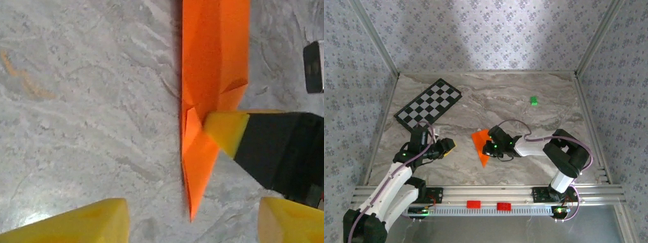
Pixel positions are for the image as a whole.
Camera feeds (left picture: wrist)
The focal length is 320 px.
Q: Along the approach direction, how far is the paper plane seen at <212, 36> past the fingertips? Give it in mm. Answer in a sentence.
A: To be level with the paper plane seen at <212, 36>, the gripper must still advance 171 millimetres.
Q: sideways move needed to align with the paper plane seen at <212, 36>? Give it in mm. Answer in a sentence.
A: Compared with the fingertips, the paper plane seen at <212, 36> sits off to the side by 16 millimetres to the right.
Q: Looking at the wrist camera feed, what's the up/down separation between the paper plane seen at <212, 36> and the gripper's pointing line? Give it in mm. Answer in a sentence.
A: Viewed through the wrist-mounted camera, the paper plane seen at <212, 36> is displaced vertically from the gripper's boresight by 6 millimetres up.
